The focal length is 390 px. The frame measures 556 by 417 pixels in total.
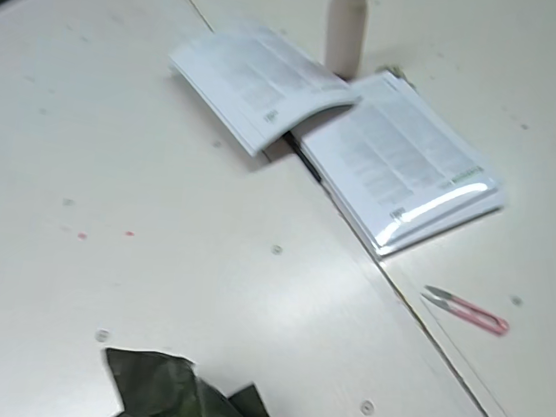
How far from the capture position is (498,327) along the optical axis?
0.46 m

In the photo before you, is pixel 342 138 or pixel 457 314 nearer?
pixel 457 314

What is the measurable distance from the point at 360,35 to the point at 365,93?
9.6 centimetres

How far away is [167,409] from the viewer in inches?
15.31

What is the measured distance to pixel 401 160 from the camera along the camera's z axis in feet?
1.90

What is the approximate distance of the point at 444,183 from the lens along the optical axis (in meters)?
0.55

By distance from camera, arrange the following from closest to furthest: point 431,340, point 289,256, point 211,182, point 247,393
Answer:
point 247,393
point 431,340
point 289,256
point 211,182

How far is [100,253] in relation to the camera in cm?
55.7

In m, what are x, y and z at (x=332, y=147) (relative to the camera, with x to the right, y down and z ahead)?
(0.087, -0.096, 0.608)

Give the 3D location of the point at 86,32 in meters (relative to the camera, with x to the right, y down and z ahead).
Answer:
(-0.393, -0.362, 0.818)

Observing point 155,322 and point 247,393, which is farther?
point 155,322

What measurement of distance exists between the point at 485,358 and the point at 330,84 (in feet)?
1.54

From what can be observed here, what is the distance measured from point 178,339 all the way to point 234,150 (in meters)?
0.30

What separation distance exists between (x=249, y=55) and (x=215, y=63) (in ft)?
0.20

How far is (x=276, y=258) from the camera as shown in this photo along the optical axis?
0.53m

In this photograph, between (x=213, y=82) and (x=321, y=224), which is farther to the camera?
(x=213, y=82)

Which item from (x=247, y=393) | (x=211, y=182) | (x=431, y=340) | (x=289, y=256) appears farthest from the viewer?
(x=211, y=182)

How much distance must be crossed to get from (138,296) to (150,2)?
2.235 feet

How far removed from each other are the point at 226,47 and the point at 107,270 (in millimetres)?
440

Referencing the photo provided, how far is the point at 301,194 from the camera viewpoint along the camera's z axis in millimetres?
581

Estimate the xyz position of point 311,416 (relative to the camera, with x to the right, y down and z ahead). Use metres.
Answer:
(0.038, 0.230, 0.427)

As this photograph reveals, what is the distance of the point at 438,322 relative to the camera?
18.56 inches

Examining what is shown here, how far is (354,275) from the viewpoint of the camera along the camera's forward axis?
0.51 meters
